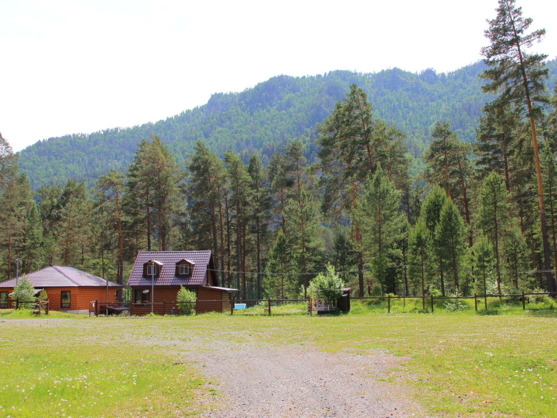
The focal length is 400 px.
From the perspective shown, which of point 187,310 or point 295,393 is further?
point 187,310

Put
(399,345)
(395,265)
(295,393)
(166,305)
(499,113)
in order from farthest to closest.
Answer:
(395,265) > (166,305) > (499,113) > (399,345) > (295,393)

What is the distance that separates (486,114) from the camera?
148 ft

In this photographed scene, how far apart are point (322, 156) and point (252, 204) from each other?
14.1 m

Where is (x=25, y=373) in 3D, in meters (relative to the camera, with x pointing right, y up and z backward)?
(-5.79, -3.76, -9.30)

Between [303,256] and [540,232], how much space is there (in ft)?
82.3

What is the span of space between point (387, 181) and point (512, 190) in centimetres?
1881

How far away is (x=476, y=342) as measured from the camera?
1228 centimetres

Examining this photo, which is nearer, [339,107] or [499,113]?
[499,113]

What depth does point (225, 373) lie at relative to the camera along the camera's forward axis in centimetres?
987

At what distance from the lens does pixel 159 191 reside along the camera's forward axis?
157 ft

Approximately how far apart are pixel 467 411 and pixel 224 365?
6.34 metres

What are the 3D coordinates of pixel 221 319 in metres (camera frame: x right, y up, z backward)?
(-3.77, -7.34, -26.78)

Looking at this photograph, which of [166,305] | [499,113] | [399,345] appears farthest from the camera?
[166,305]

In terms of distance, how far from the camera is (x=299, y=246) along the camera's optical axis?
49.2m

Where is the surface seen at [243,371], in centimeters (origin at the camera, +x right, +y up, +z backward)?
(-88, -407, -1008)

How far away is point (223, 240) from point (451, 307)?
116 feet

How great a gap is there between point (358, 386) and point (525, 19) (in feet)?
97.2

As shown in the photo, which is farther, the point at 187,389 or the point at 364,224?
the point at 364,224

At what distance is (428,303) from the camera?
31.4 m

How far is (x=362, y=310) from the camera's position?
96.2 feet

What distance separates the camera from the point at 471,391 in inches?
297

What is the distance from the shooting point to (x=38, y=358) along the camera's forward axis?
36.6 feet
